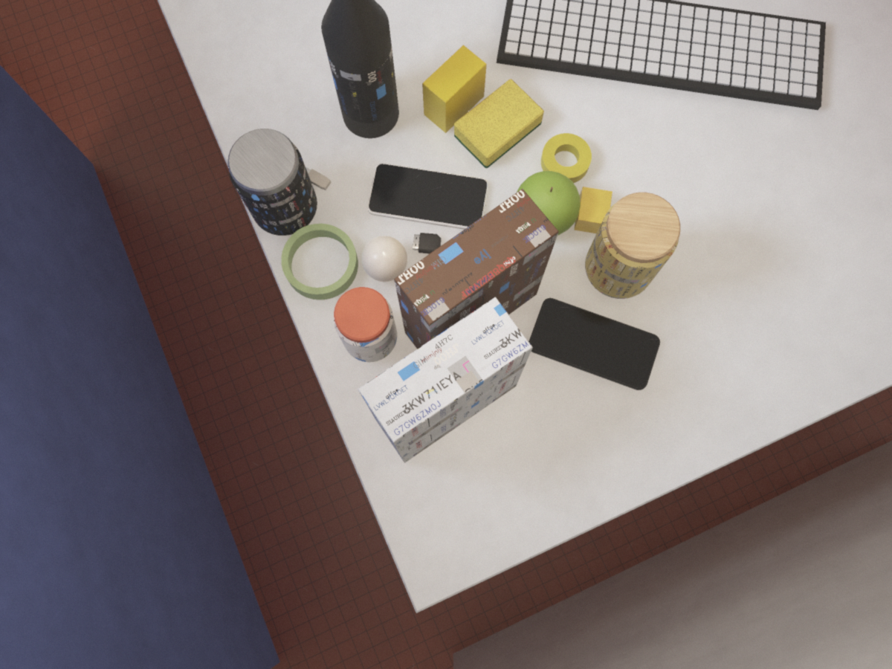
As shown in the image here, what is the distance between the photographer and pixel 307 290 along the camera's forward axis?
987 millimetres

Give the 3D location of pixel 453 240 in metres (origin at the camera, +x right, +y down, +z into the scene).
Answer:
(0.007, -0.094, 0.803)

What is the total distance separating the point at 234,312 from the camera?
1686mm

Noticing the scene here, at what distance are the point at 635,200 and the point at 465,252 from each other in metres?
0.221

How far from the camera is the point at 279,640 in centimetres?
152.2

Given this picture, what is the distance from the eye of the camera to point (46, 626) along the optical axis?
0.760m

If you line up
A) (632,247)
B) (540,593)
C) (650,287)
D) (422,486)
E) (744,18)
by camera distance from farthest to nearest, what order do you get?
(540,593), (744,18), (650,287), (422,486), (632,247)

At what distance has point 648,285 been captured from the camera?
0.995 metres

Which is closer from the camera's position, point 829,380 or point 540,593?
point 829,380

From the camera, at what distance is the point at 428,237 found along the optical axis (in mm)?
1018

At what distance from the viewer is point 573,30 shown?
108.7 cm

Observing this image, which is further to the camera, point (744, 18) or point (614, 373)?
point (744, 18)

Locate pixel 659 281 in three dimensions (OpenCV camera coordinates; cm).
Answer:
(27.0, -6.7, 101.4)

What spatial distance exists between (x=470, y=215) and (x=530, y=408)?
10.14 inches

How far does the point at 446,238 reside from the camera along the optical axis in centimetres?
103.0

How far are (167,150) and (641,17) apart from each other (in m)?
1.120

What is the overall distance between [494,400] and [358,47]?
43.1cm
